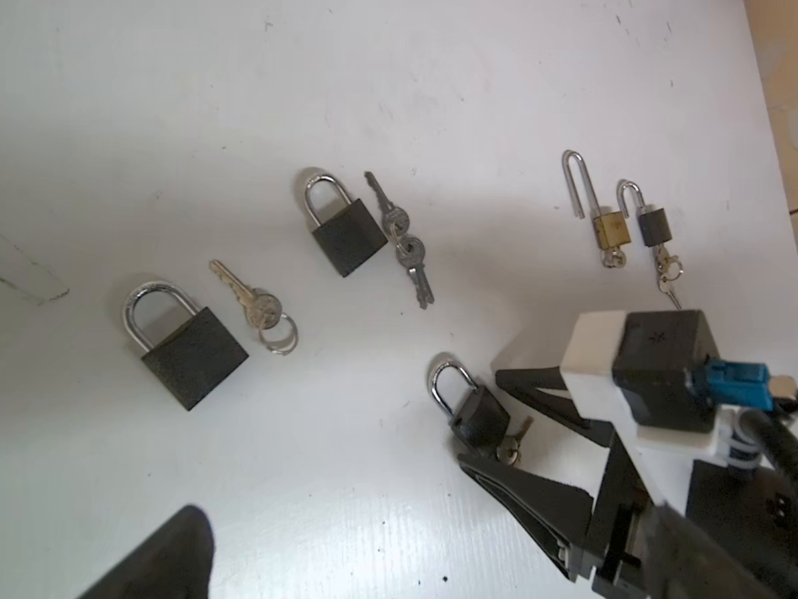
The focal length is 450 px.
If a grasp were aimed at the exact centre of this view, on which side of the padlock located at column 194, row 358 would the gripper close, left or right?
right
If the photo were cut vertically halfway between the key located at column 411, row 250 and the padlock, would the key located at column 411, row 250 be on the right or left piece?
right
